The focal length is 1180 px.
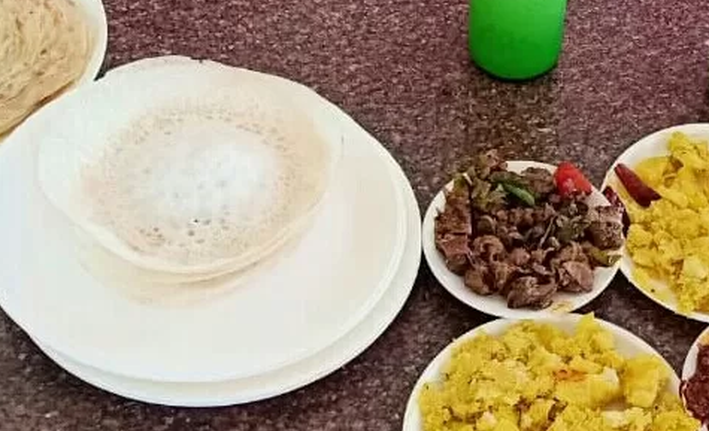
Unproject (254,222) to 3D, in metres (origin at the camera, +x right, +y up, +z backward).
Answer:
(-0.09, -0.01, -1.06)

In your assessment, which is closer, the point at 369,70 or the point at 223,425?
the point at 223,425

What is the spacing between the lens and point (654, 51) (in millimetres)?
1327

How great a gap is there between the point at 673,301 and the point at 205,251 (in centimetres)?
42

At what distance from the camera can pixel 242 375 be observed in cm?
98

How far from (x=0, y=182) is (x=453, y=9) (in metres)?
0.55

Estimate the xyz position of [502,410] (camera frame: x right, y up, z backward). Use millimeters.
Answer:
(120, -160, -953)

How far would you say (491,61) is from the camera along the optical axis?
1283 mm

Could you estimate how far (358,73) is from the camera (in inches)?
51.5

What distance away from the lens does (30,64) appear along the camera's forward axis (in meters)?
1.24

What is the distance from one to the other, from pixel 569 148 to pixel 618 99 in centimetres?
10

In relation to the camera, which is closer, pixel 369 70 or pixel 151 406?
pixel 151 406

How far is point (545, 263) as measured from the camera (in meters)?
1.06

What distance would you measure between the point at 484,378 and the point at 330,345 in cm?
13

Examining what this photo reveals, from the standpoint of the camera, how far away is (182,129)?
1129 millimetres

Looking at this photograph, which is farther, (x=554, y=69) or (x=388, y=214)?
(x=554, y=69)

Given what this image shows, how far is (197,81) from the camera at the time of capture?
1.15 meters

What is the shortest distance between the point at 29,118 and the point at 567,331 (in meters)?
0.56

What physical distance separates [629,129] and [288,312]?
45 centimetres

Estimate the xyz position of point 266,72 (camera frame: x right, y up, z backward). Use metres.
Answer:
(-0.10, 0.16, -1.32)

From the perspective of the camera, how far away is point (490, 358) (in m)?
1.00
